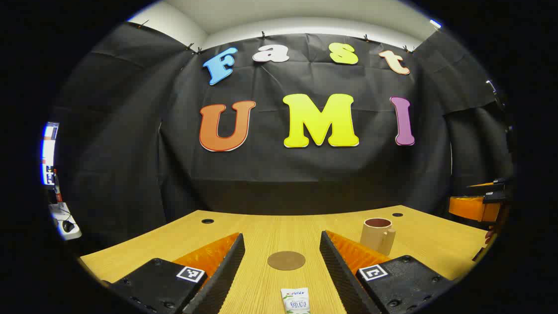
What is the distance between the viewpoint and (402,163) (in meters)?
0.64

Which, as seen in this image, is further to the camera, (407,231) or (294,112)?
(294,112)

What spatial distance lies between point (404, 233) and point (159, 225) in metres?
1.06

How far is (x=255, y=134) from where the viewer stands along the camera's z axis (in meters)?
0.73

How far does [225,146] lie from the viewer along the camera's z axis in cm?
73.6

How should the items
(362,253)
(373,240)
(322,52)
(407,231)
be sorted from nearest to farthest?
(362,253) < (373,240) < (407,231) < (322,52)

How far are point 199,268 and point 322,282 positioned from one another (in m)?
0.25

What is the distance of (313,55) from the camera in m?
0.79

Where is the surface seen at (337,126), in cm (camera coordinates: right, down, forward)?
(27.5, -16.7, 70.6)

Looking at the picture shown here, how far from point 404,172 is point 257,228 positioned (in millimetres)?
759

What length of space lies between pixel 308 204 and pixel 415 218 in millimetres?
485

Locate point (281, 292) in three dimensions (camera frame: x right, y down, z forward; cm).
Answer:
(0.1, 25.1, 17.0)

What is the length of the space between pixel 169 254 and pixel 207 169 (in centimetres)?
51.1

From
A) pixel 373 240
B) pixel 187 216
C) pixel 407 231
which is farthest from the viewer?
pixel 187 216

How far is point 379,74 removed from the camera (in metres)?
0.71

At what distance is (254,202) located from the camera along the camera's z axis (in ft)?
2.26

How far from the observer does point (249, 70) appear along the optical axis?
801mm

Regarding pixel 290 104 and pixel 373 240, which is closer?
pixel 373 240

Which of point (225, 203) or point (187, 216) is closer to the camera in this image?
point (187, 216)

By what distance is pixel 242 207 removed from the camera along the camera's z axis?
690 mm

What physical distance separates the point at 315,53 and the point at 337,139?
0.66 meters

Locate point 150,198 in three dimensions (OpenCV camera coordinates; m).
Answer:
(-0.659, 0.214, 0.590)

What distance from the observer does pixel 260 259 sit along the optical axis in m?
0.29
